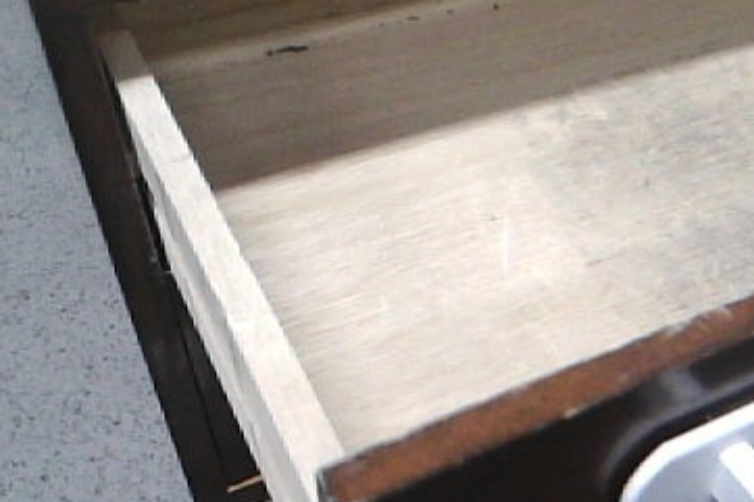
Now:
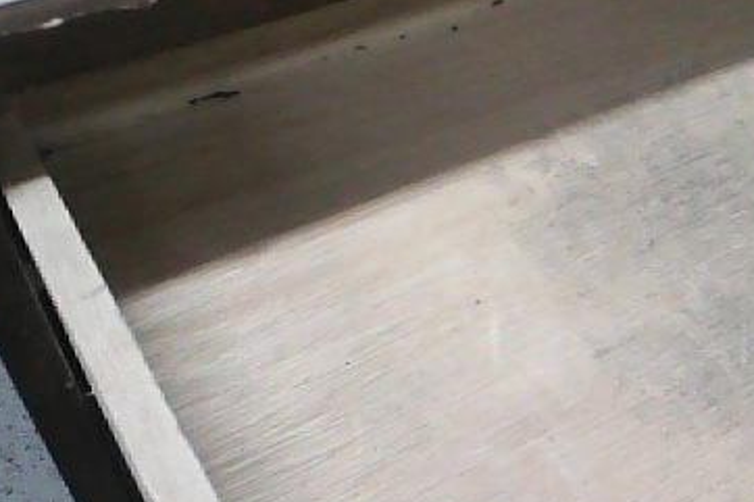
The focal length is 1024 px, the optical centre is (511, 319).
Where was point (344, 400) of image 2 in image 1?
[375, 286]
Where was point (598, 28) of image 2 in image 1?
[621, 13]
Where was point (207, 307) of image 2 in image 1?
[268, 209]
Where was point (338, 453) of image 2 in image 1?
[367, 324]
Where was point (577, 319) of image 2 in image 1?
[576, 237]
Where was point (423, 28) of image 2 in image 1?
[469, 5]
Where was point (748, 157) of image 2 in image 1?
[740, 121]
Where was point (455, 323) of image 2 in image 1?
[472, 234]
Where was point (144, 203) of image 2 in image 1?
[222, 128]
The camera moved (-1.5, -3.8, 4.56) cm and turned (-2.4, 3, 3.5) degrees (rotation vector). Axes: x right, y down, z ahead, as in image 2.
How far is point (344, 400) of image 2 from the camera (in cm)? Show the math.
Same point in image 1: (375, 286)
Lens distortion: small
Without the rotation = (375, 286) rotated by (2.4, -3, -3.5) degrees = (317, 253)
Disparity in y = 253 − 400 = -147 px
Pixels from centre = 253 − 319 = -66 px
Depth = (focal length × move down − pixels from centre × move ahead) / disparity = (1024 × (-3.8) − (-66) × 4.56) / (-147) = (-3891.2 − (-300.96)) / (-147) = -3590.24 / (-147) = 24.4 cm
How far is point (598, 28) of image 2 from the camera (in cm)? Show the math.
Same point in image 1: (621, 13)
Lens distortion: small
Without the rotation = (621, 13) rotated by (2.4, -3, -3.5) degrees = (548, -38)
Disparity in y = -38 − 28 = -66 px
Pixels from centre = -38 − 319 = -357 px
Depth = (focal length × move down − pixels from centre × move ahead) / disparity = (1024 × (-3.8) − (-357) × 4.56) / (-66) = (-3891.2 − (-1627.92)) / (-66) = -2263.28 / (-66) = 34.3 cm
